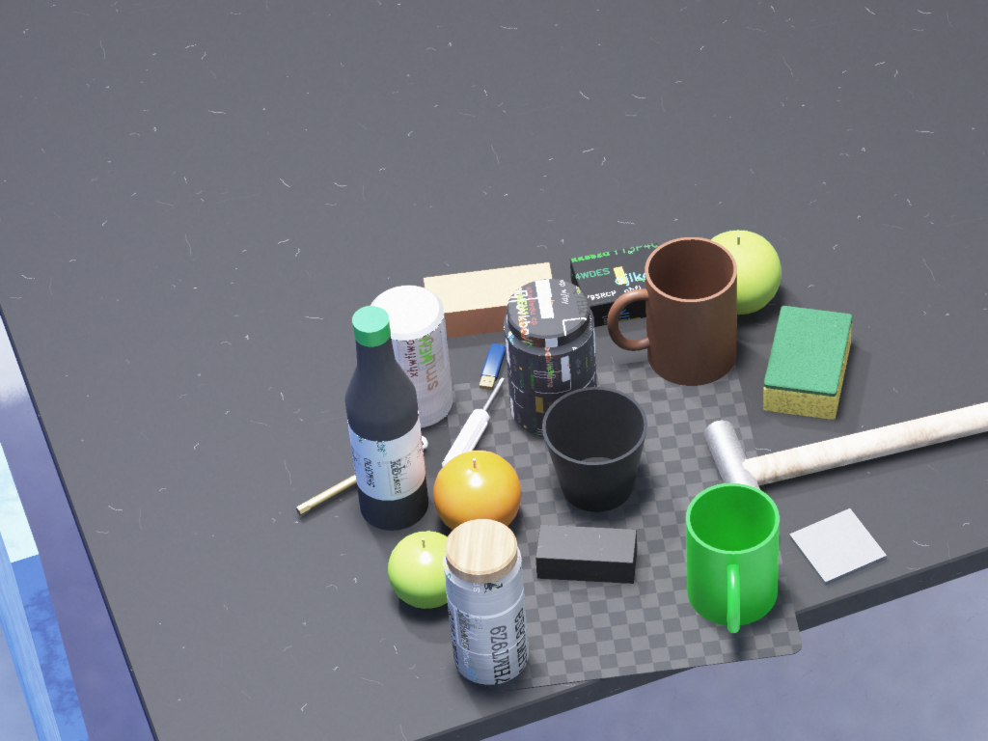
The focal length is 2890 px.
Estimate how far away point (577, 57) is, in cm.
289.9
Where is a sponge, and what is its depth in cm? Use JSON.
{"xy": [808, 362], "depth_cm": 254.5}
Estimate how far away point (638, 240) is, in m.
2.714
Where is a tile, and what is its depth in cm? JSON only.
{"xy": [837, 546], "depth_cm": 244.0}
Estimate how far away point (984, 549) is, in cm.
243.7
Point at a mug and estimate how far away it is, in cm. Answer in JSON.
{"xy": [686, 312], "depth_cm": 251.3}
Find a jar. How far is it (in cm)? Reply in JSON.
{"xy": [485, 601], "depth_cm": 228.0}
